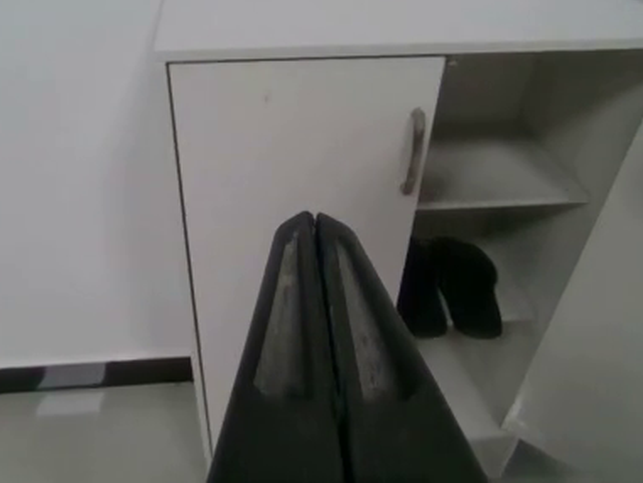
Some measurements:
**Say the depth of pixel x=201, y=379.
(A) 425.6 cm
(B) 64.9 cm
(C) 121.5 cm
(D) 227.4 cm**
B

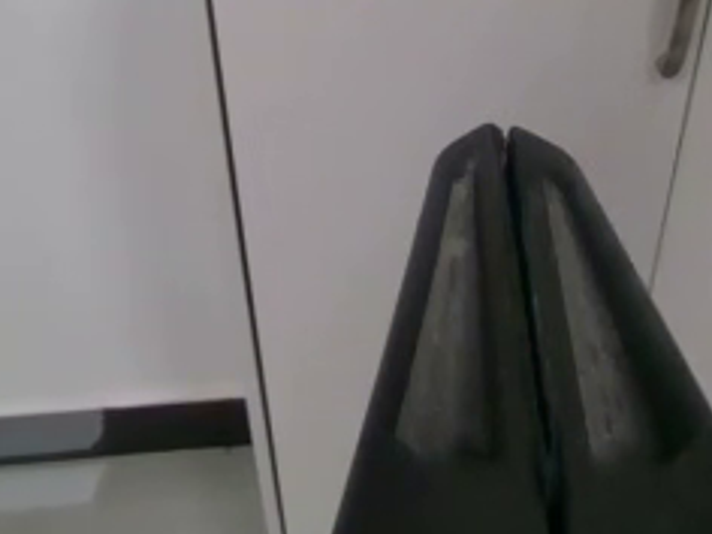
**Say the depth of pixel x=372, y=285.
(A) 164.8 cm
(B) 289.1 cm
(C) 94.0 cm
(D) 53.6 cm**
D

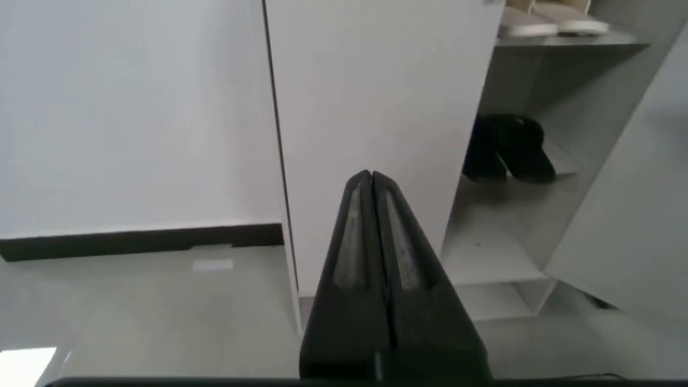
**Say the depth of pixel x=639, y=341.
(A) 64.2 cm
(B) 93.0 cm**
A

